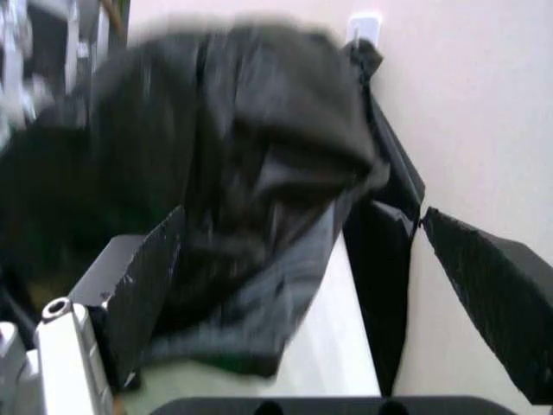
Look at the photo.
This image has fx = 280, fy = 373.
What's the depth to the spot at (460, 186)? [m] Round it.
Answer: About 0.37 metres
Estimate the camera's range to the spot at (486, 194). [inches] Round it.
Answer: About 14 inches
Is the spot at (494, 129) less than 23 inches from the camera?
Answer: Yes
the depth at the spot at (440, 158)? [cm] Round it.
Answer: About 38 centimetres
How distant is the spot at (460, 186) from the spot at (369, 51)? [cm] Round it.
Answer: About 19 centimetres
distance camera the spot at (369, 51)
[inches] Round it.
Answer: About 16 inches
